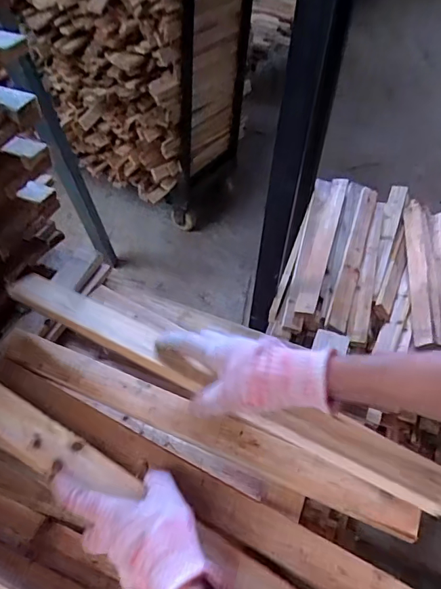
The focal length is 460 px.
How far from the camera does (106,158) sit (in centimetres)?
173.5

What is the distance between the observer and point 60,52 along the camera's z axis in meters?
1.527

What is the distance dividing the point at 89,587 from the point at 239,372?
264 millimetres

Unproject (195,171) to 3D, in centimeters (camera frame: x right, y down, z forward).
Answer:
(-9.4, -44.6, 173.6)

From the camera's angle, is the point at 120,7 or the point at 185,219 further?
the point at 185,219

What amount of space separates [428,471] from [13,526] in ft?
1.356

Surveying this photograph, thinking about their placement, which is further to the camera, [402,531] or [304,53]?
[304,53]

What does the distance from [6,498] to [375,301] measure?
0.818 metres

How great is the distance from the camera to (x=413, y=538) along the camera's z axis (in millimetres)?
441

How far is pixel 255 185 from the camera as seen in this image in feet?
6.171

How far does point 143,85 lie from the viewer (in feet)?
4.798

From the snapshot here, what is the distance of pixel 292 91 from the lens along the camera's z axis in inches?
31.29

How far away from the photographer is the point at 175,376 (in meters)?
0.461

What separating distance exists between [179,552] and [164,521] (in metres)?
0.032

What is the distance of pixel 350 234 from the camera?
1133 millimetres

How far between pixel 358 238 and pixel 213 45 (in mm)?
884

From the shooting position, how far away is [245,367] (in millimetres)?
409

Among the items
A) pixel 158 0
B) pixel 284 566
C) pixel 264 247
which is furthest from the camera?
pixel 158 0

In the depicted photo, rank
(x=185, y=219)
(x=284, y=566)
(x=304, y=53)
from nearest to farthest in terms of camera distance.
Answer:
(x=284, y=566)
(x=304, y=53)
(x=185, y=219)

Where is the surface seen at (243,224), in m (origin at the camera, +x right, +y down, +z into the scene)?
(0.088, -0.273, 1.864)

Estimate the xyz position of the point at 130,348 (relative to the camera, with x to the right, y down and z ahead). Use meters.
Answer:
(-0.095, 0.057, 0.482)

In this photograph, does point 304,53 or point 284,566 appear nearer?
point 284,566

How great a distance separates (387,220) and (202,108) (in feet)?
2.543
